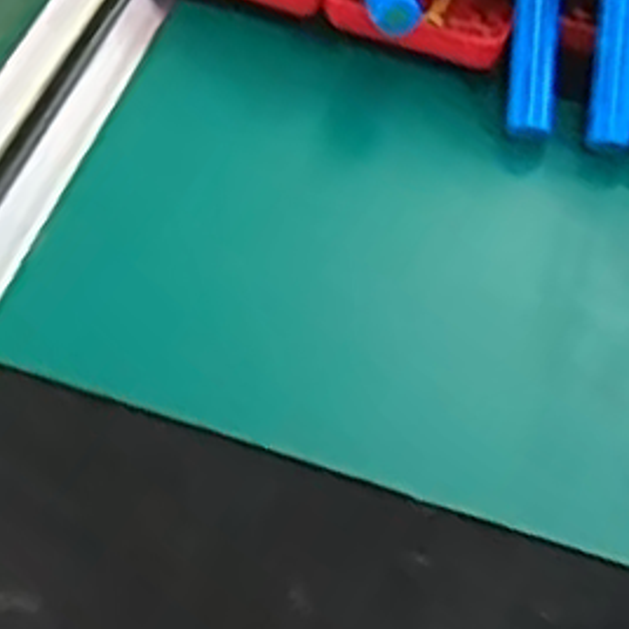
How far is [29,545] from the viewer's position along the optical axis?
339 mm

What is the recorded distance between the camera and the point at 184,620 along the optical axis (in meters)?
0.33

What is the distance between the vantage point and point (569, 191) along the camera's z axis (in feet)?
1.45

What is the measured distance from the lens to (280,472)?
357mm

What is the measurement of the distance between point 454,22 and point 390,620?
21.4 cm

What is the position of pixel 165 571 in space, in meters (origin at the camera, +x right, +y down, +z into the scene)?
(-0.034, 0.059, 0.336)

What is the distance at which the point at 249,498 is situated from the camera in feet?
1.14

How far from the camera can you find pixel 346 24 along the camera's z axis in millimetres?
464

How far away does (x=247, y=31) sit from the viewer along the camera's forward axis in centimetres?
48.1

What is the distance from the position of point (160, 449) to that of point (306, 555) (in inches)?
1.83

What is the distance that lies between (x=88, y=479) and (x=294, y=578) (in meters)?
0.06

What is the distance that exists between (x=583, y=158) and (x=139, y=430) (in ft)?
0.57

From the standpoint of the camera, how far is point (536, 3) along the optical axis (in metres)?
0.45

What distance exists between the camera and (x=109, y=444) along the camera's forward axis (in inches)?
13.99

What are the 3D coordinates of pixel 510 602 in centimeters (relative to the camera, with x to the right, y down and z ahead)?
(4.6, 6.7, 33.5)

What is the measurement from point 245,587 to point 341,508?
1.28 inches

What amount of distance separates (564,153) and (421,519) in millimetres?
150

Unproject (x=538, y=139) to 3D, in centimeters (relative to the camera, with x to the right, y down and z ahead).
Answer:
(7.1, -5.6, 44.9)
